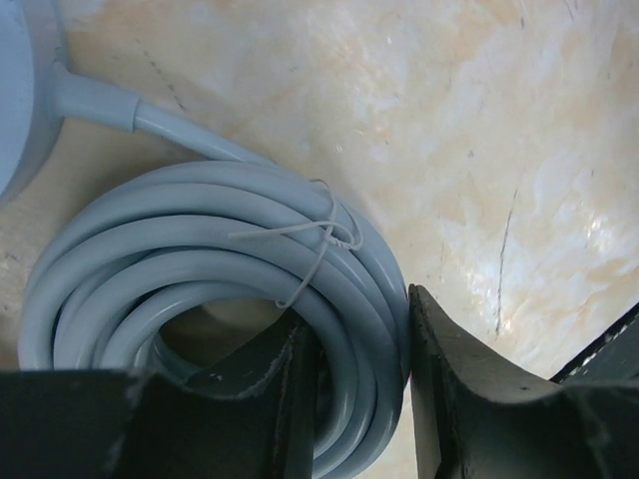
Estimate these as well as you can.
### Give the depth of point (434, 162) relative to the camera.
Approx. 16 cm

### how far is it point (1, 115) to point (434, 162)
Approx. 13 cm

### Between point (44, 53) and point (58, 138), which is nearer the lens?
Point (44, 53)

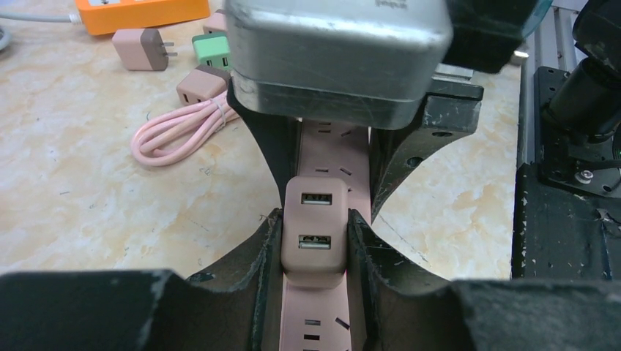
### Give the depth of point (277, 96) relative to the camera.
Approx. 7 cm

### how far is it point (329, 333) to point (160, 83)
Approx. 34 cm

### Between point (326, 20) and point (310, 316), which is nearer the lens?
Point (326, 20)

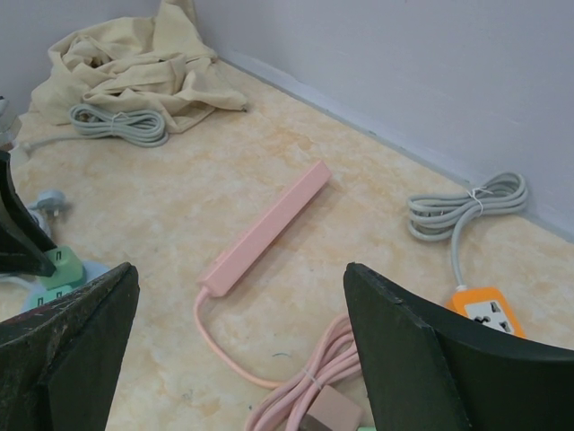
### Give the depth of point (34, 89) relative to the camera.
Approx. 75 cm

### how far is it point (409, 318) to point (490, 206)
Approx. 45 cm

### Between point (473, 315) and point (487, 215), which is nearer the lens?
Point (473, 315)

